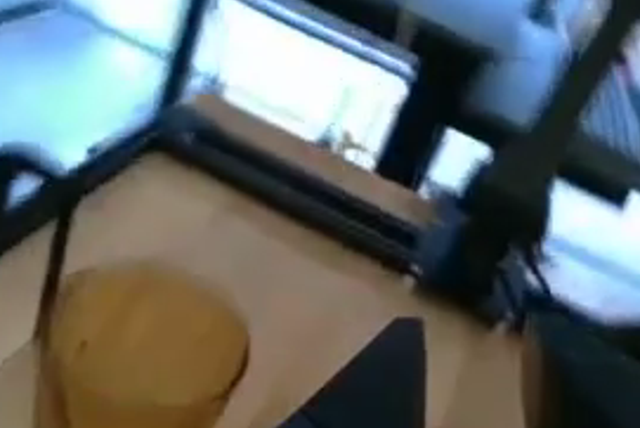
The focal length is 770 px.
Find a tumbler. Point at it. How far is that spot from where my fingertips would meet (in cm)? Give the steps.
Where the fingertips would meet: at (457, 350), depth ≈ 11.0 cm
Tumbler: at (135, 372), depth ≈ 35.8 cm
Ahead = object depth - fingertip depth = 35.8 - 11.0 = 24.8 cm
Right of the fingertips ≈ -12.8 cm
Down from the fingertips ≈ 5.4 cm
Straight-line distance = √(ahead² + right² + down²) = √(24.8² + (-12.8)² + 5.4²) = 28.4 cm
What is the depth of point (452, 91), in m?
1.085
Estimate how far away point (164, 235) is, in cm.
73.3
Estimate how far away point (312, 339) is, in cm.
68.6
